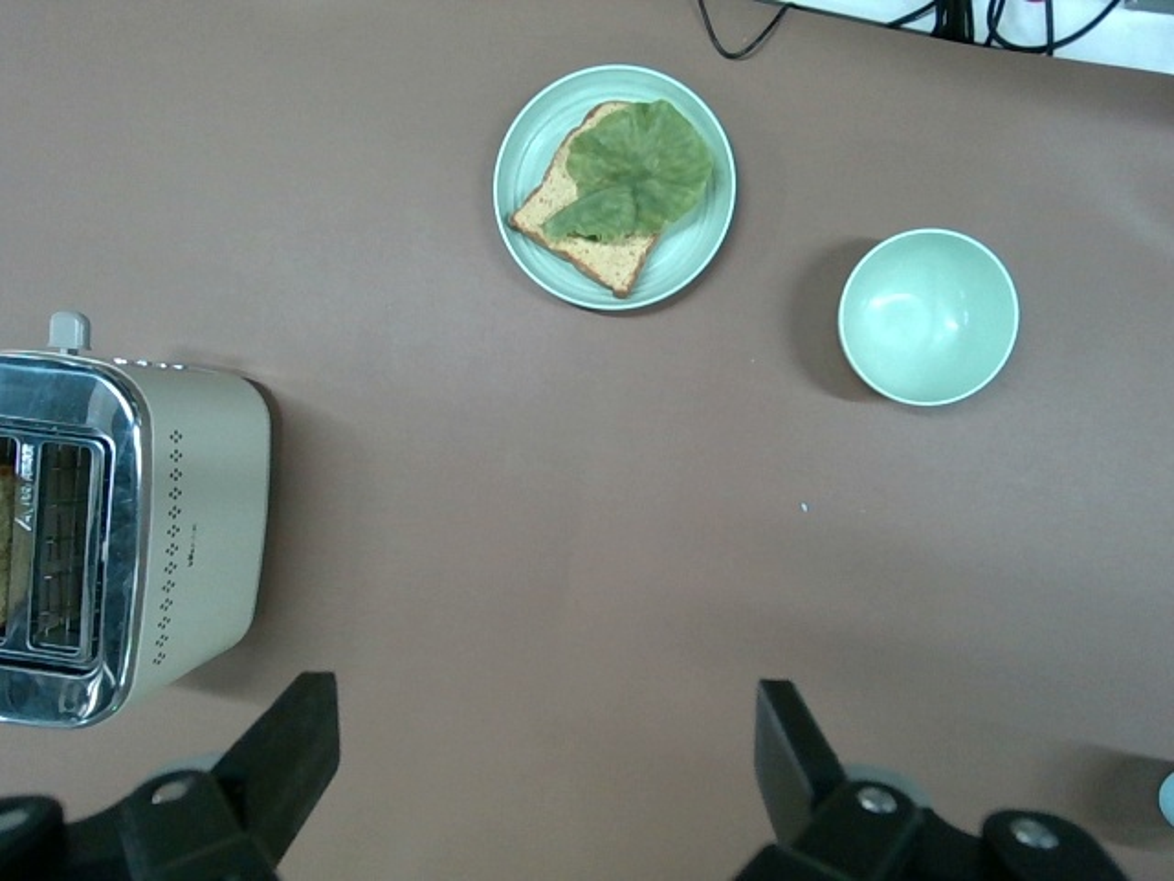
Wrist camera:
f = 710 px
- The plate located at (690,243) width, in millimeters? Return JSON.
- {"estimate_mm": 200}
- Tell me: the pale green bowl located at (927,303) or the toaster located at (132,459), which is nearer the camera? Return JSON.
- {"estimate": "toaster"}
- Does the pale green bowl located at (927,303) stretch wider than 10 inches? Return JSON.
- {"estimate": false}
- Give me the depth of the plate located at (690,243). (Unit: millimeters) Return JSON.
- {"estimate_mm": 592}
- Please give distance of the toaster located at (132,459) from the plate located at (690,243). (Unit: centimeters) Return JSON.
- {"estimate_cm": 44.2}
